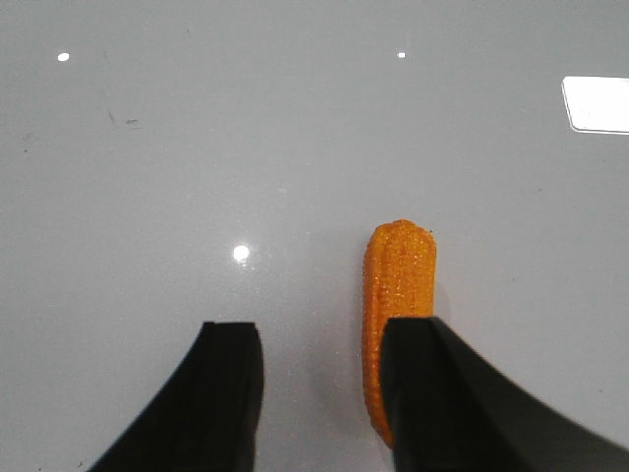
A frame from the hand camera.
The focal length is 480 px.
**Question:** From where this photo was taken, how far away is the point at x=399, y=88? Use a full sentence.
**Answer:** The point at x=399, y=88 has a depth from the camera of 17.5in.

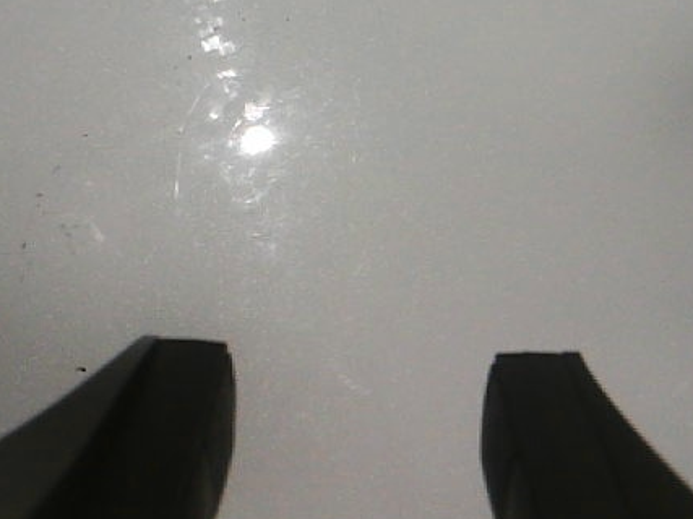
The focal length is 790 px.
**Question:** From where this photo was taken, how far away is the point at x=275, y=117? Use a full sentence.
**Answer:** The point at x=275, y=117 has a depth from the camera of 12.7in.

